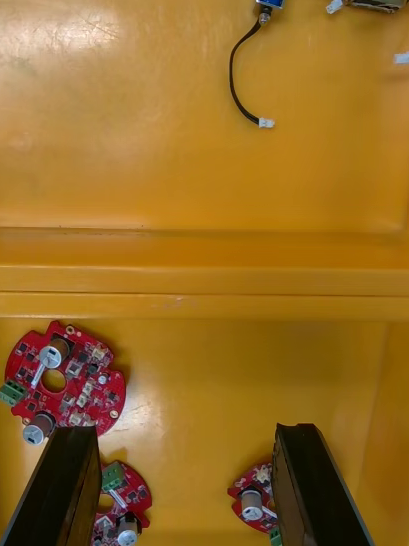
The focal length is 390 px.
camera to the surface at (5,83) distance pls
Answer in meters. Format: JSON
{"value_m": 0.227}
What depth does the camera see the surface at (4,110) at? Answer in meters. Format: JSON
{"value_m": 0.232}
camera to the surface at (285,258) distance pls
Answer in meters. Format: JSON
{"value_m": 0.222}
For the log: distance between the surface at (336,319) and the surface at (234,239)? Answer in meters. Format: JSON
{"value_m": 0.079}
